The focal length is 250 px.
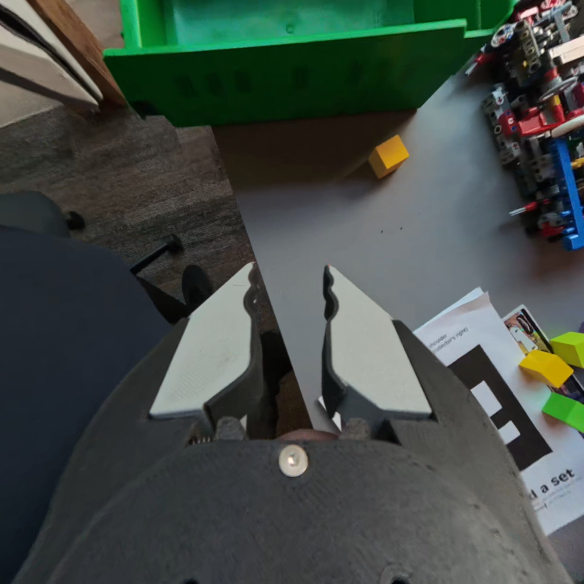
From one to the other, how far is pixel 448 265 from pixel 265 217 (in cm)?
21.0

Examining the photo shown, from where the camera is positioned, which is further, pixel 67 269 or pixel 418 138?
pixel 418 138

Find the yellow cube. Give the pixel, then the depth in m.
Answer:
(388, 155), 0.244 m

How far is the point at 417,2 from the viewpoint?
0.824 ft

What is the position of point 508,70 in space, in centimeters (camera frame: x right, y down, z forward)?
(21.4, -21.9, 24.2)

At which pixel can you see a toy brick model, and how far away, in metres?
[543, 126], 0.238 metres

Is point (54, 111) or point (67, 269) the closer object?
point (67, 269)

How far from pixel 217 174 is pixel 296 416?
39.48 inches

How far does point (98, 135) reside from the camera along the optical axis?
940 mm

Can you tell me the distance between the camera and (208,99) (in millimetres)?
219

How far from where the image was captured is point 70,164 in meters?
0.946

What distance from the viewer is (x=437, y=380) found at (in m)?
0.071

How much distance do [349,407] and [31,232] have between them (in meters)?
0.310

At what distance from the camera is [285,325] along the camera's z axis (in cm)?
27.5

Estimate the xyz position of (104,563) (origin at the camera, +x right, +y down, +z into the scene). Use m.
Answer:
(-0.029, 0.042, 0.038)

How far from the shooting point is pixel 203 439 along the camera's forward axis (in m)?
0.061

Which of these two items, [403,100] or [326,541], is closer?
[326,541]

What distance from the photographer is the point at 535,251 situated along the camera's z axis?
271mm

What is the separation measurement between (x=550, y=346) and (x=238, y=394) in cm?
36.9
